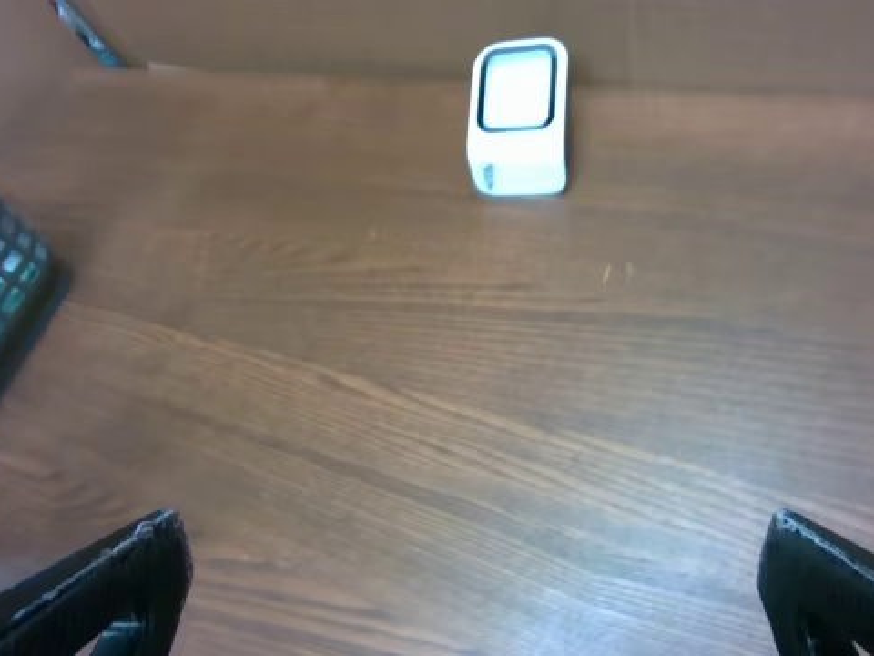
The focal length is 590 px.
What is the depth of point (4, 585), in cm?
51.0
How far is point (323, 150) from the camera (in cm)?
68.5
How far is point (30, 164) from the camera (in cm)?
83.2
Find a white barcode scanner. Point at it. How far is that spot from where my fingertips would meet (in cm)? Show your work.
Where the fingertips would meet: pixel (470, 542), depth ≈ 9.5 cm
White barcode scanner: pixel (516, 148), depth ≈ 53.0 cm
Ahead = object depth - fingertip depth = 53.0 - 9.5 = 43.5 cm
Right of the fingertips ≈ 4.0 cm
Down from the fingertips ≈ -19.3 cm
Straight-line distance = √(ahead² + right² + down²) = √(43.5² + 4.0² + (-19.3)²) = 47.8 cm
